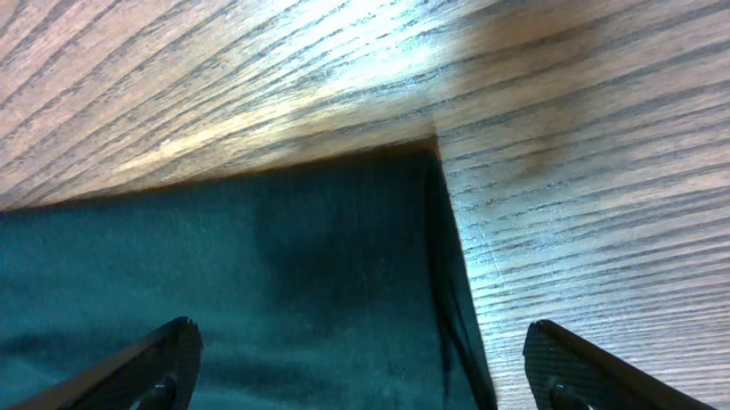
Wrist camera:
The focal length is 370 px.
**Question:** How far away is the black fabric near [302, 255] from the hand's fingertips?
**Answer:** I estimate 5.2 cm.

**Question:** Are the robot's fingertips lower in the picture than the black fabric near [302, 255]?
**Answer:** Yes.

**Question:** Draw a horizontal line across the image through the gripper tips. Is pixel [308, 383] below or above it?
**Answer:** In the image, pixel [308, 383] is below the gripper tips.

